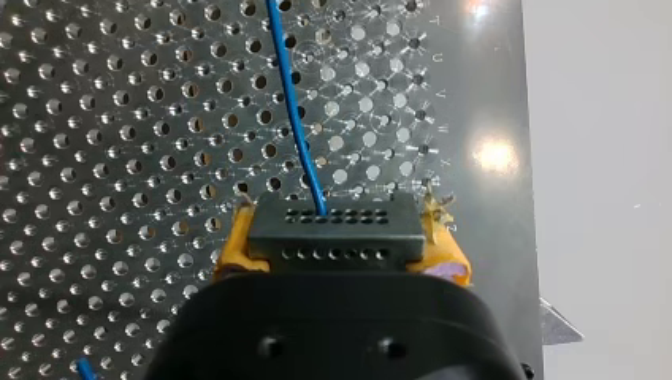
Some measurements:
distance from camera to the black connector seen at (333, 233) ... 11.4 cm
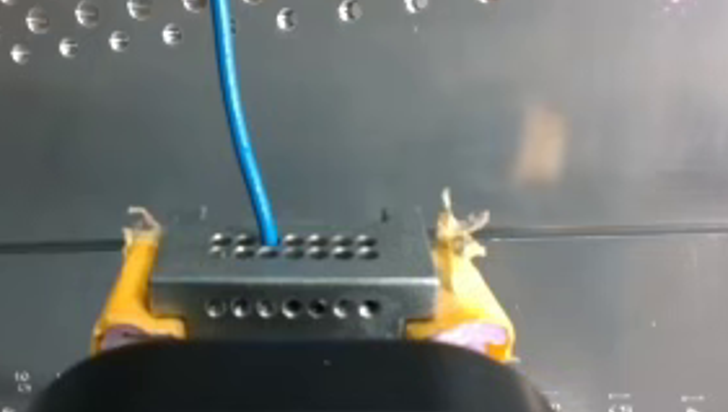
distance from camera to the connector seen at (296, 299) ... 11.5 cm
